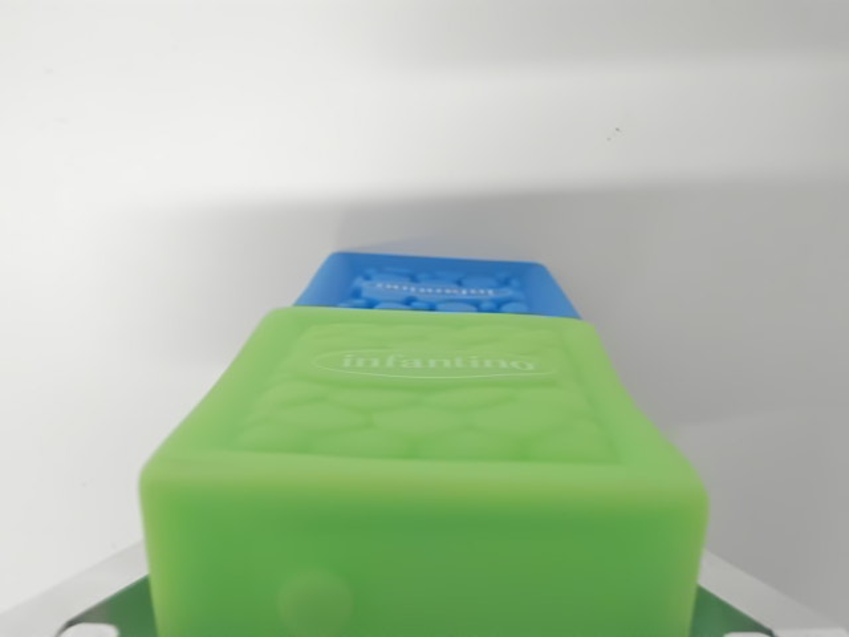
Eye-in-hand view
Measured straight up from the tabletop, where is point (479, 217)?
Its height is 0.0 centimeters.
